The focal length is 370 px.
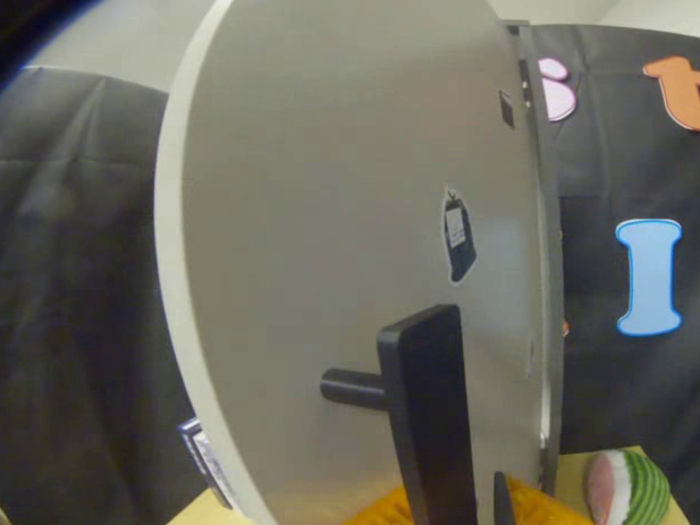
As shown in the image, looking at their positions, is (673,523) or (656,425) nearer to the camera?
(673,523)

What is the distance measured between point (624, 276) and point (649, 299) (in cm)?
9.0

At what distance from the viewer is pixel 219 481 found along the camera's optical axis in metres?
0.646

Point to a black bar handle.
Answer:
(432,441)

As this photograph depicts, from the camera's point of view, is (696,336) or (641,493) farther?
(696,336)

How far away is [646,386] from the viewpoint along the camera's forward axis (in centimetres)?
62.5

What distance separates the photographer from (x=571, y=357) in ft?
2.338

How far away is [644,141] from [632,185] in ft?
0.439

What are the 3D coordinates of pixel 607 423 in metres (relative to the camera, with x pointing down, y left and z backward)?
(0.451, -0.621, -0.671)

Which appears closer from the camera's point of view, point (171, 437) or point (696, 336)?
point (696, 336)

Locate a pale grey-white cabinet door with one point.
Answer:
[330,248]

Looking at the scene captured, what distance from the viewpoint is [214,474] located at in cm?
64.6

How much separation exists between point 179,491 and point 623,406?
1.256m

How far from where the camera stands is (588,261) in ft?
2.248

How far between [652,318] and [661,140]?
490 millimetres

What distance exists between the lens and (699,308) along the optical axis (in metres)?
0.557

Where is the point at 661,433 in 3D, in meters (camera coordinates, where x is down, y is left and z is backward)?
(0.488, -0.775, -0.597)

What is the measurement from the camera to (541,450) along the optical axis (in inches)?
13.52

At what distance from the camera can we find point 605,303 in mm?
671
